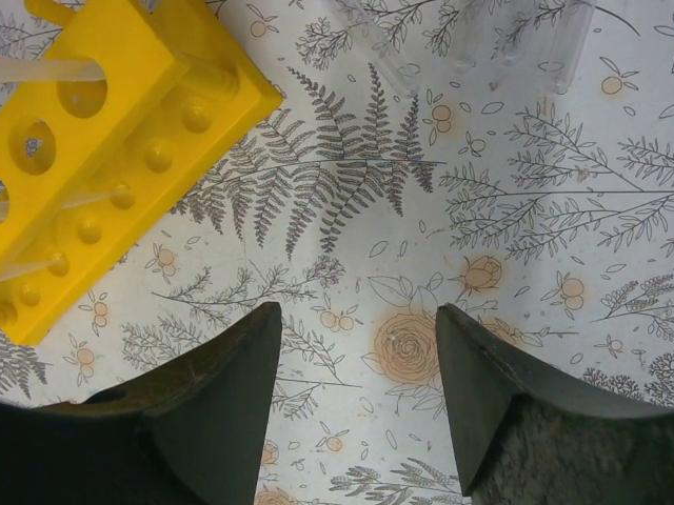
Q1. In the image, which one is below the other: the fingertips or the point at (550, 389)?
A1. The point at (550, 389).

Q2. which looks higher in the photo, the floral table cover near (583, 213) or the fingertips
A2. The floral table cover near (583, 213).

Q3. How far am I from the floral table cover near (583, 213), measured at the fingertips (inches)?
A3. 5.4 inches.

